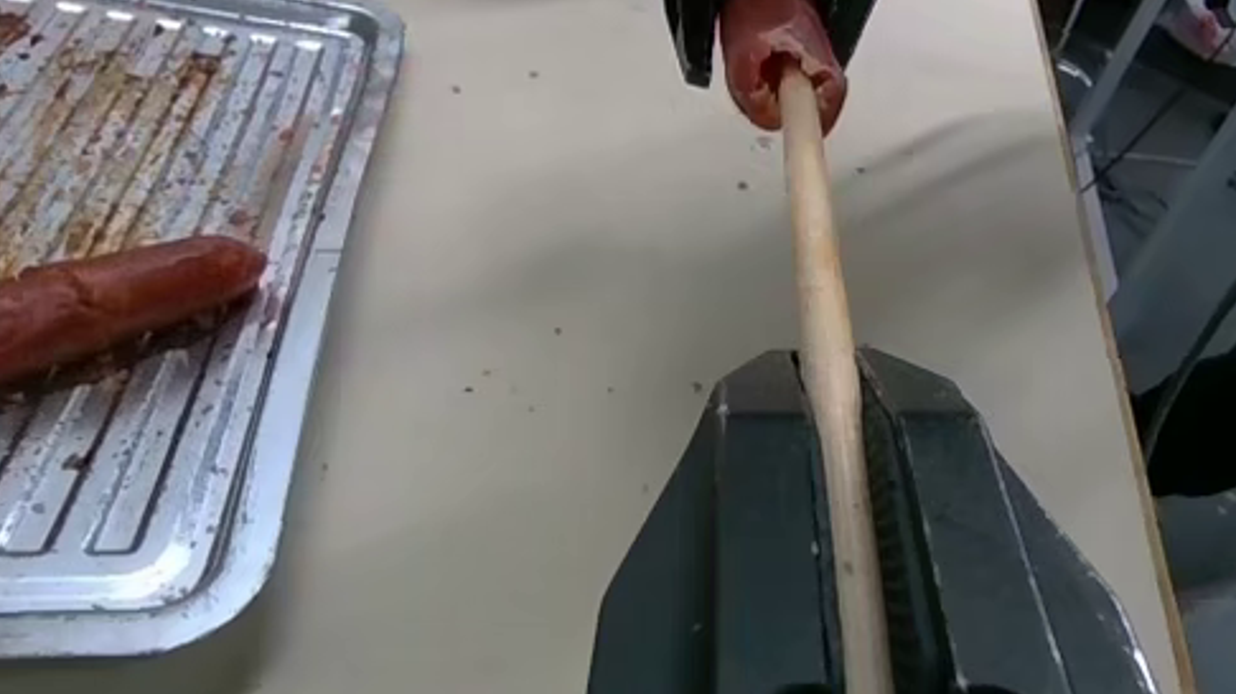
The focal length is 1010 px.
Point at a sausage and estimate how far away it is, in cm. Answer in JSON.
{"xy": [6, 331], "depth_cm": 17.3}
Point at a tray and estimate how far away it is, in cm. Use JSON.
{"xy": [125, 102], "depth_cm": 25.0}
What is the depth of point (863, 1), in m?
0.135
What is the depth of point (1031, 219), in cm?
32.8
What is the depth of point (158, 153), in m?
0.240
